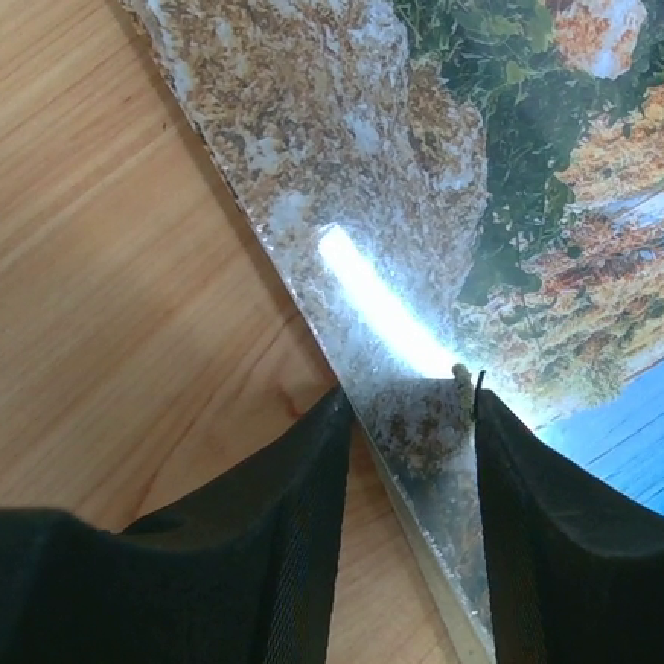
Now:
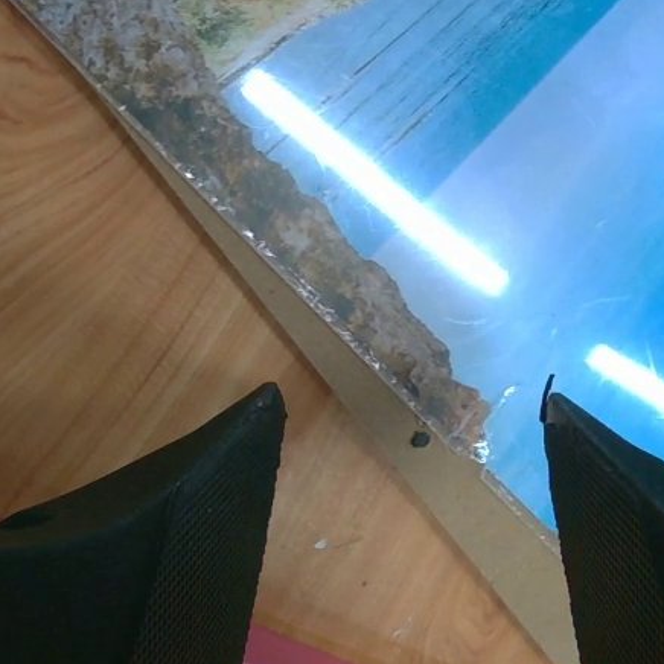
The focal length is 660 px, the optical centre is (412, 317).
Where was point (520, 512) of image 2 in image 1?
out of view
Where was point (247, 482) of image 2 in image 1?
on the gripper
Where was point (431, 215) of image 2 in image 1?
hidden
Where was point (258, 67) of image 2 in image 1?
hidden
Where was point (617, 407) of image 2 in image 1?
out of view
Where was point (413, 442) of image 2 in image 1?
out of view
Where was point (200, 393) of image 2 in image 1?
out of view
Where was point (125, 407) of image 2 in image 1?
out of view
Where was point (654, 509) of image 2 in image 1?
on the gripper
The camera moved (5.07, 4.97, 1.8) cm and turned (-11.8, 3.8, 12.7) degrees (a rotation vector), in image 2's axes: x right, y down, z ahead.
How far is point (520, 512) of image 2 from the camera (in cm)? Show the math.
Same point in image 1: out of view, so can't triangulate
Estimated depth ~ 19.6 cm
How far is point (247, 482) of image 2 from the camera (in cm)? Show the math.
Same point in image 1: it moves with the camera, so can't triangulate
Estimated depth ~ 11.6 cm
